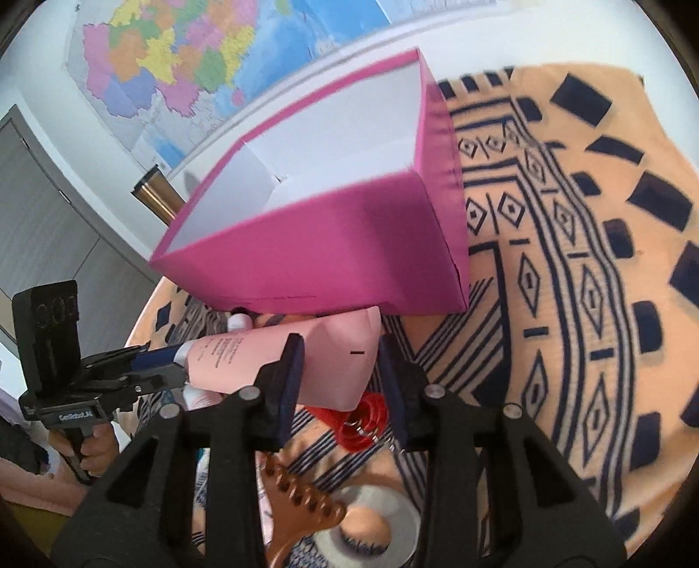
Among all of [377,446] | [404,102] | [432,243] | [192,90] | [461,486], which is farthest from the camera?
[192,90]

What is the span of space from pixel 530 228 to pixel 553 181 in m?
0.062

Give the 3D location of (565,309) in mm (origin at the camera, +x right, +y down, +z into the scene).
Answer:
(129, 20, 111)

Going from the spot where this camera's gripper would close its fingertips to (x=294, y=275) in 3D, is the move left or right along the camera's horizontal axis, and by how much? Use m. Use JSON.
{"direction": "left", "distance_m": 0.028}

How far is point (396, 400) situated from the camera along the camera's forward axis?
79 millimetres

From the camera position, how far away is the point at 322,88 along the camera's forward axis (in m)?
0.266

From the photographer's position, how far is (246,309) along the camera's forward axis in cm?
25.5

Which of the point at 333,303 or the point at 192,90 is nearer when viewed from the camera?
the point at 333,303

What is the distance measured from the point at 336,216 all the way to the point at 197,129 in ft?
1.713

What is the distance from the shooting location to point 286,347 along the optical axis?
0.104m

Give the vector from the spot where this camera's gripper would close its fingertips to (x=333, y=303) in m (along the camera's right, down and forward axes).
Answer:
(-0.005, -0.017, 0.055)

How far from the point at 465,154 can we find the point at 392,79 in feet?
0.381

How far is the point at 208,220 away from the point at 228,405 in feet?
0.989

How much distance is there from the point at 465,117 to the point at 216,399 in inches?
15.02

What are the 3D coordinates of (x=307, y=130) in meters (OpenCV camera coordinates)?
(-0.042, -0.194, 0.324)

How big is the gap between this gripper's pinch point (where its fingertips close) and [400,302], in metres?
0.050

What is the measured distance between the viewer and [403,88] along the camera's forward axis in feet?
0.790

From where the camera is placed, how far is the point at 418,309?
16.1 centimetres

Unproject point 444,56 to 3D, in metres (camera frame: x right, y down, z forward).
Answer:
(0.126, -0.259, 0.222)

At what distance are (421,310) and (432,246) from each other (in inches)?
2.50

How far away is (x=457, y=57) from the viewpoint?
217 mm

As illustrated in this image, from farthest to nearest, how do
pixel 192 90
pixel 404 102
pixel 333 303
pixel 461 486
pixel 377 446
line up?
pixel 192 90 > pixel 404 102 > pixel 333 303 > pixel 377 446 > pixel 461 486

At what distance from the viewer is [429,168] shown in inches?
3.56

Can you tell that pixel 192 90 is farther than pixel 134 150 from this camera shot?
No

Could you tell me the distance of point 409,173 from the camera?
0.266 ft

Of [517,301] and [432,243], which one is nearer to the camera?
[432,243]

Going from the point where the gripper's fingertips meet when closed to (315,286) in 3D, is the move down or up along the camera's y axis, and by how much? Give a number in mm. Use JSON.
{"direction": "up", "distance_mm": 29}
